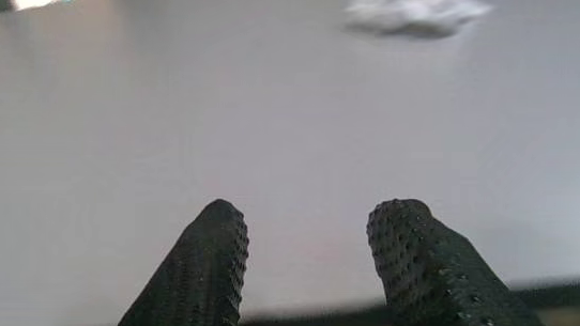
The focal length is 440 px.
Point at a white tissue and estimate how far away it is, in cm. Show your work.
Pixel: (394, 4)
Opposite edges: (349, 4), (488, 4)
Size in the image = 488 − 349 = 139 px
Actual size ≈ 9.1 cm
Distance = focal length × actual size / size in the image = 440 × 9.1 / 139 = 28.8 cm
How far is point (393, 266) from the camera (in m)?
0.080
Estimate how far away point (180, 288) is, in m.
0.063
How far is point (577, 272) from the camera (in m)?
0.124
